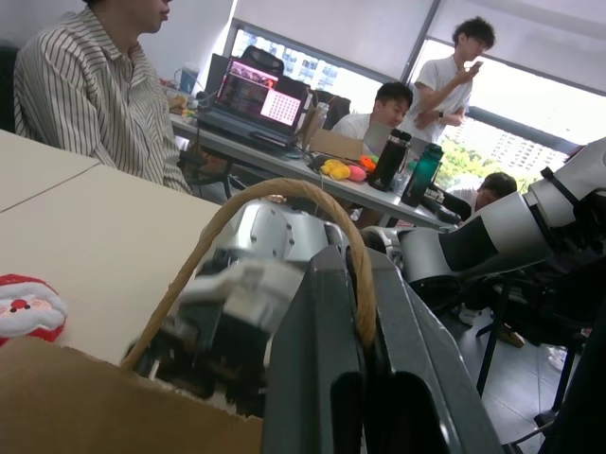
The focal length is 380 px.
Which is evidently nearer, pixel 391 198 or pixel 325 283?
pixel 325 283

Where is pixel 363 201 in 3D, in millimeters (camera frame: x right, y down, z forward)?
(202, -85, 1165)

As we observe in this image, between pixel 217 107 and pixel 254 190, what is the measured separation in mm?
1367

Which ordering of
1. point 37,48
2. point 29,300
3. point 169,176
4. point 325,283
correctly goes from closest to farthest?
point 325,283 < point 29,300 < point 37,48 < point 169,176

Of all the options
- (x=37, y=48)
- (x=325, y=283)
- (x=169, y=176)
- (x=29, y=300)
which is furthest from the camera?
(x=169, y=176)

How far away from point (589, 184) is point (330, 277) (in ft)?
1.036

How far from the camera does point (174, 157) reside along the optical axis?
111.9 cm

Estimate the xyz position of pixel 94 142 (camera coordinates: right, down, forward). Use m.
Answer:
(-0.478, -0.205, 0.878)

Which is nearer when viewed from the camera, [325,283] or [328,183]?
[325,283]

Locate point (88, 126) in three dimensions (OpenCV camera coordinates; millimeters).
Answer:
(-483, -239, 861)

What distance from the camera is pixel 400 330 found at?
63mm

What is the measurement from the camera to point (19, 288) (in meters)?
0.283

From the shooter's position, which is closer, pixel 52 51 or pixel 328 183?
pixel 52 51

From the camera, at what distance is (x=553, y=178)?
318mm

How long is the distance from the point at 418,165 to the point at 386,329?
1.204 m

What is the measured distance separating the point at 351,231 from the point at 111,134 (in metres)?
1.025

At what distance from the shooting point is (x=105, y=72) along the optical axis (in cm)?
90.9

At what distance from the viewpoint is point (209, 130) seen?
48.45 inches

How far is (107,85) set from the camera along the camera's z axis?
0.920 metres

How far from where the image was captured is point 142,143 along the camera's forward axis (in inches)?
39.56

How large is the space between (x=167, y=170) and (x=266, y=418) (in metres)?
1.111

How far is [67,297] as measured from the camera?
34.3 centimetres

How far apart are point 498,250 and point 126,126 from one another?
92.6 cm
